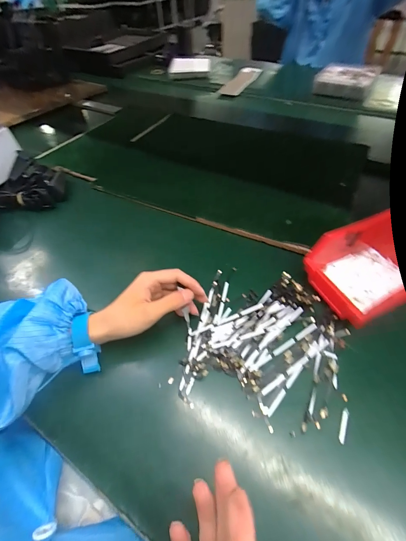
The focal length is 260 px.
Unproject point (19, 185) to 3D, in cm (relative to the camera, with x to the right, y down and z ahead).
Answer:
(-38.8, -17.9, 54.8)

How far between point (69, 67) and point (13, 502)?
1332 mm

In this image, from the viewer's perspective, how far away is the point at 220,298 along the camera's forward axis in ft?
1.189

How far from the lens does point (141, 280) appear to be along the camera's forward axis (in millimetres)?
306

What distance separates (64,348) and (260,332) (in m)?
0.229

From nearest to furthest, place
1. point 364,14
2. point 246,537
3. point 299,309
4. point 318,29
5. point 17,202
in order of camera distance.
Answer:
point 246,537 → point 299,309 → point 17,202 → point 364,14 → point 318,29

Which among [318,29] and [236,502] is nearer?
[236,502]

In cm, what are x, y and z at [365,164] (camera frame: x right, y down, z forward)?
(38.5, -25.2, 61.8)

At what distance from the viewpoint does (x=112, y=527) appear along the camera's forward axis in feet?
0.949

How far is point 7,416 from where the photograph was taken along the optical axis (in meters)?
0.265

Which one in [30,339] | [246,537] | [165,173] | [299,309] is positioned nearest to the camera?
[246,537]

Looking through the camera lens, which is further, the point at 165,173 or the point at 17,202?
the point at 165,173

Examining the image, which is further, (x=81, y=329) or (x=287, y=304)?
(x=287, y=304)

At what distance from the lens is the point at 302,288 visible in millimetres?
360

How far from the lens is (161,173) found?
602 mm

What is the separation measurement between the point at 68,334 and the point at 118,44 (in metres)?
1.506

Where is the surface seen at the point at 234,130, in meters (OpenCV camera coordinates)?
(0.093, -0.413, 0.768)

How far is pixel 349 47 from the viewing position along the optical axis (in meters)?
1.073

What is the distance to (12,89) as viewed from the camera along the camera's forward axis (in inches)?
37.37

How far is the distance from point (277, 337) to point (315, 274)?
9.9cm

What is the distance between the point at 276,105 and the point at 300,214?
0.599 metres

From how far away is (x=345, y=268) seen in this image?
360mm

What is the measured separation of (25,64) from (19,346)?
1362mm
